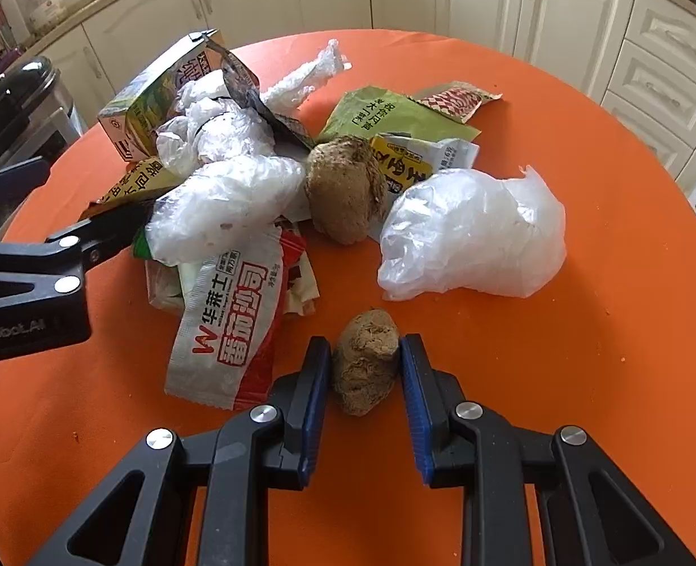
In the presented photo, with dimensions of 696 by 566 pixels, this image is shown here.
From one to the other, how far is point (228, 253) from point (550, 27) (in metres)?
1.436

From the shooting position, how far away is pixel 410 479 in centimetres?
11.3

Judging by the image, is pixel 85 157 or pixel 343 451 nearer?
pixel 343 451

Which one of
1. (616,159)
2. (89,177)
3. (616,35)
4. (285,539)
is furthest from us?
(616,35)

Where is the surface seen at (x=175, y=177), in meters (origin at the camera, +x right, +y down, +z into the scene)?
(-0.095, -0.056, 0.168)

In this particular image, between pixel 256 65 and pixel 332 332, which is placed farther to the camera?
pixel 256 65

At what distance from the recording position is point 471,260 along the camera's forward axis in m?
0.113

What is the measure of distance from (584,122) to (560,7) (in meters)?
1.191

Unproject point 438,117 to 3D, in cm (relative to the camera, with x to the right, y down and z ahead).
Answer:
(5.0, -9.2, 17.4)

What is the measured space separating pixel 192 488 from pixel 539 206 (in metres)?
0.139

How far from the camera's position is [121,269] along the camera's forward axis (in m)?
0.171

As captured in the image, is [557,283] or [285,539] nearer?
[285,539]

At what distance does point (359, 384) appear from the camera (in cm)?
11.3

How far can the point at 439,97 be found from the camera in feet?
0.645

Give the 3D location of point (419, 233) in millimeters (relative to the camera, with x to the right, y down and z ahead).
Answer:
(24, -16, 114)

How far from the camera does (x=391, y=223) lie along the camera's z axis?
4.83 inches

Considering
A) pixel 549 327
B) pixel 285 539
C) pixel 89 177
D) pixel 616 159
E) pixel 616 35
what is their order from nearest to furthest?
1. pixel 285 539
2. pixel 549 327
3. pixel 616 159
4. pixel 89 177
5. pixel 616 35

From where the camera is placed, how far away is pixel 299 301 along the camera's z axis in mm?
148

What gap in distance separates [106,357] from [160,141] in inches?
4.84

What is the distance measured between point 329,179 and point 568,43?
137.9cm

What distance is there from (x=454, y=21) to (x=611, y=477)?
5.588 ft

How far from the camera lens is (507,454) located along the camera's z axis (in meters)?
0.063

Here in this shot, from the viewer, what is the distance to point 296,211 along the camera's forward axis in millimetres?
159
